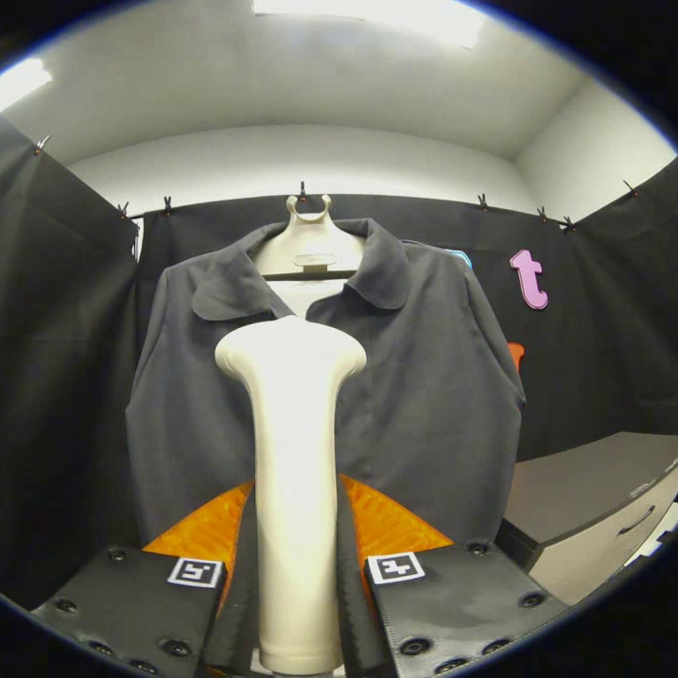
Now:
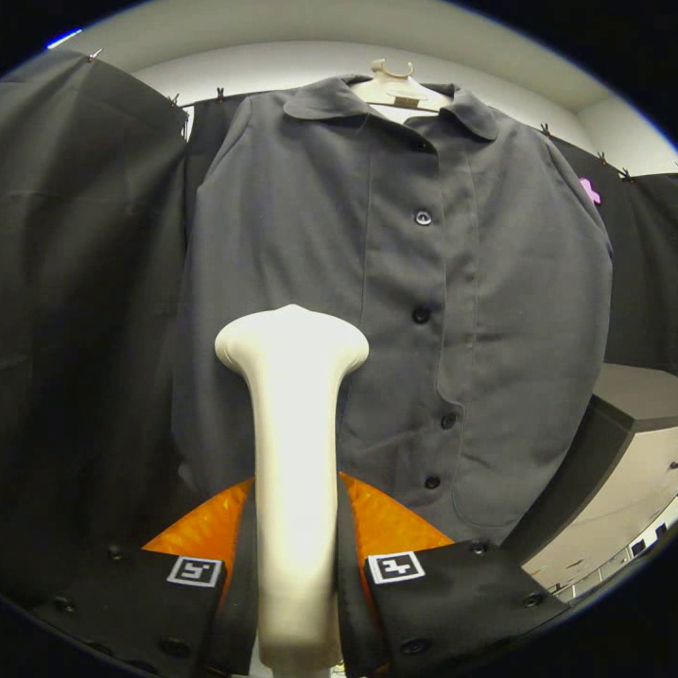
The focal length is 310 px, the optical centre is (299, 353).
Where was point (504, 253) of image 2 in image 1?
[402, 445]
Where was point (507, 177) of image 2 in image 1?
[413, 355]
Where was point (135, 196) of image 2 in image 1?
[88, 330]
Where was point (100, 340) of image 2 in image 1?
[69, 474]
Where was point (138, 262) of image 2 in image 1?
[96, 398]
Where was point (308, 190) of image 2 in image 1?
[218, 407]
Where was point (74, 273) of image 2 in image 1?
[38, 414]
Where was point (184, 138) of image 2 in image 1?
[135, 258]
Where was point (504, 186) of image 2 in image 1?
[408, 369]
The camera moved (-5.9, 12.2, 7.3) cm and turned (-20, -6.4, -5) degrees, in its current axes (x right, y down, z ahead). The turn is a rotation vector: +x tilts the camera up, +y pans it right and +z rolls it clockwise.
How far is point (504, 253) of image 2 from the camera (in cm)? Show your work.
In image 1: (402, 445)
Lens distortion: too large to triangulate
Estimated depth ≈ 23.3 cm
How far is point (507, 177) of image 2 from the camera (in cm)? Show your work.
In image 1: (413, 355)
Lens distortion: too large to triangulate
Estimated depth ≈ 22.0 cm
